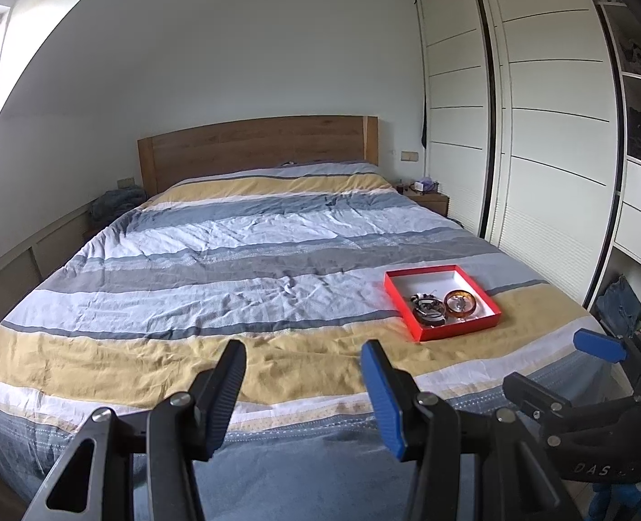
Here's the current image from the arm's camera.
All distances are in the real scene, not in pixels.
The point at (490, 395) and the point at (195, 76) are 2.4 meters apart.
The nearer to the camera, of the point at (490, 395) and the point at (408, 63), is the point at (490, 395).
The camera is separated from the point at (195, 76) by 1.6 meters.
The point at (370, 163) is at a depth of 2.1 meters.
